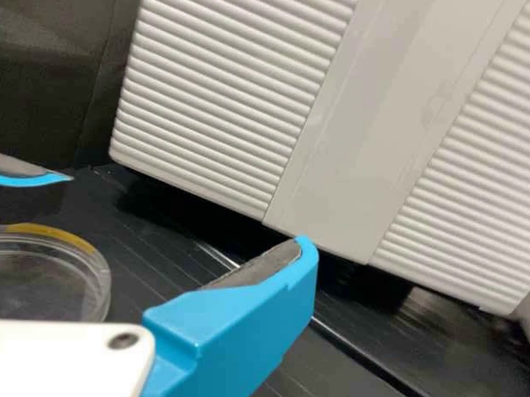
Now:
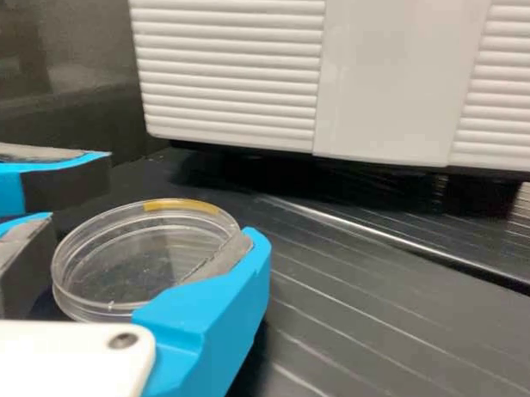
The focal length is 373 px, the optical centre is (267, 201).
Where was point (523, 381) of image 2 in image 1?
out of view
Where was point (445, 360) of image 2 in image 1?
out of view
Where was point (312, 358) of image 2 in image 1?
out of view
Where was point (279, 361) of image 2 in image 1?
out of view
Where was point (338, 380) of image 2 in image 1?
out of view
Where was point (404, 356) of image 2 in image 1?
out of view
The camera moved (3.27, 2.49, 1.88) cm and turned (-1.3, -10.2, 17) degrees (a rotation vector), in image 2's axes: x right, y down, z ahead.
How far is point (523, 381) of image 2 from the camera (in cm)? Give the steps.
Same point in image 1: out of view, so can't triangulate
Depth ≈ 14.6 cm
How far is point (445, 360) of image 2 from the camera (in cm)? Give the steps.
Same point in image 1: out of view, so can't triangulate
Depth ≈ 15.3 cm
